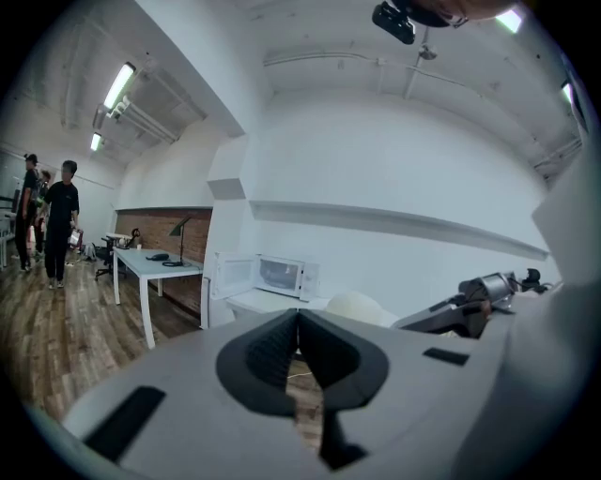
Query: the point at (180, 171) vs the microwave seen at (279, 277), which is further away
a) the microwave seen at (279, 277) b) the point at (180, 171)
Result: b) the point at (180, 171)
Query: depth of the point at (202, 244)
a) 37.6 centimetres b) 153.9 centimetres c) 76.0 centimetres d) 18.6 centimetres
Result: b) 153.9 centimetres
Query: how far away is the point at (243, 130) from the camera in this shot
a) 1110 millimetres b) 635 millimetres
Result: a) 1110 millimetres
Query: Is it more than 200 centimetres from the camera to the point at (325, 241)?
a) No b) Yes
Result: a) No
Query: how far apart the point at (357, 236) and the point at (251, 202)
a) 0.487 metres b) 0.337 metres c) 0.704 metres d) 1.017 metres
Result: d) 1.017 metres
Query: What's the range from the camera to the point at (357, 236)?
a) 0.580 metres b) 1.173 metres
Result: b) 1.173 metres
